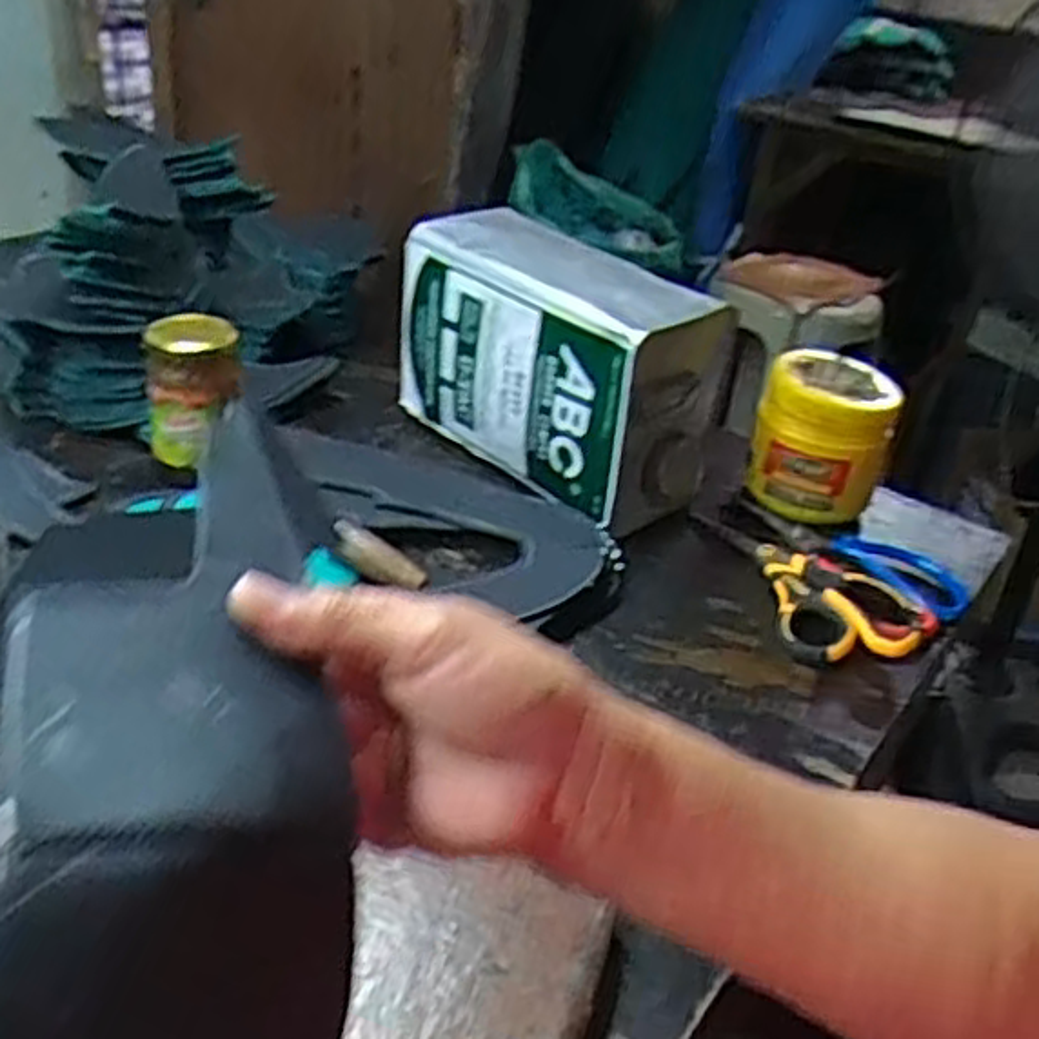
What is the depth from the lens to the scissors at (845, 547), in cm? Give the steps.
Edge pixels: (742, 495), (965, 610)
Real size across the view: about 17.5 cm
Apparent size = sqrt((965 - 742)^2 + (610 - 495)^2) = 251 px
Focal length: about 1100 px
Distance = focal length * real size / apparent size = 1100 * 17.5 / 251 = 76.7 cm
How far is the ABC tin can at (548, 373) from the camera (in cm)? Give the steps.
Edge pixels: (401, 280), (714, 418)
Real size across the view: about 25.4 cm
Apparent size = sqrt((714 - 401)^2 + (418 - 280)^2) = 342 px
Distance = focal length * real size / apparent size = 1100 * 25.4 / 342 = 81.7 cm
